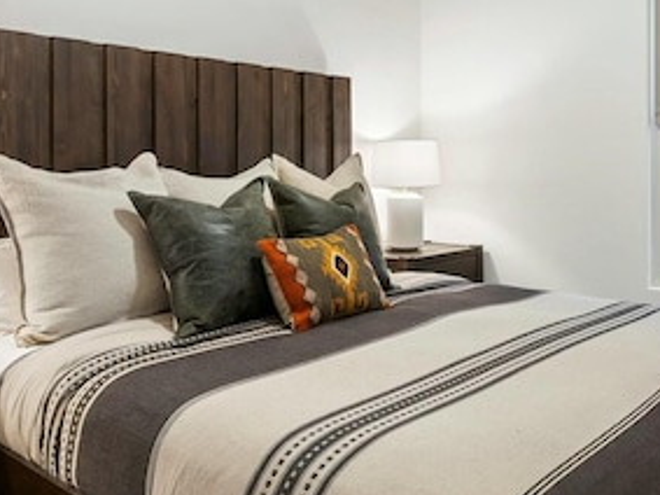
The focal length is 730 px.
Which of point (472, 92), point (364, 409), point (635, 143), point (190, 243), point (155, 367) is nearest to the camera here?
point (364, 409)

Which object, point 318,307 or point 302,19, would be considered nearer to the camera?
point 318,307

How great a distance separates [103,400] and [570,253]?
2565 mm

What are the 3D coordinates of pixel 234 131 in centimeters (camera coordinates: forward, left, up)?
(313, 40, 50)

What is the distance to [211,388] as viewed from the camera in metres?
1.65

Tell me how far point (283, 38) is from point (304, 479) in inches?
101

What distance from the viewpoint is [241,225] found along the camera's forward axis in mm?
2342

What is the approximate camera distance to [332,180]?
3.11 metres

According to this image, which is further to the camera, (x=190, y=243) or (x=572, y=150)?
(x=572, y=150)

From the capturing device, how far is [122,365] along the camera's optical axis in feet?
6.04

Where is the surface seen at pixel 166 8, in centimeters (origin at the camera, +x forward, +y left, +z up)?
(298, 67, 99)

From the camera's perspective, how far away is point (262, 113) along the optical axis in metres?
3.24

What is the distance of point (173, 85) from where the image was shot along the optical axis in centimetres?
291

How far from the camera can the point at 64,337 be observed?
83.6 inches

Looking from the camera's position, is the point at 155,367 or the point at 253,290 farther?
the point at 253,290

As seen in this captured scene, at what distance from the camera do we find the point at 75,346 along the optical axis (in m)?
1.99

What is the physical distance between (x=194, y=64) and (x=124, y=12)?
0.33m

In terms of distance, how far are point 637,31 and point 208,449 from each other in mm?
2834

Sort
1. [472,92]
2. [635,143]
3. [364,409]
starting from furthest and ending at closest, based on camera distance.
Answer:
[472,92]
[635,143]
[364,409]

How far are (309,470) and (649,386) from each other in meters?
0.82

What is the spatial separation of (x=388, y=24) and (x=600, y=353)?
8.62 ft

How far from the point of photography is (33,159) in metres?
2.56

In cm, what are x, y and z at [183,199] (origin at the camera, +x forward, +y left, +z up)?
(249, 48, 17)
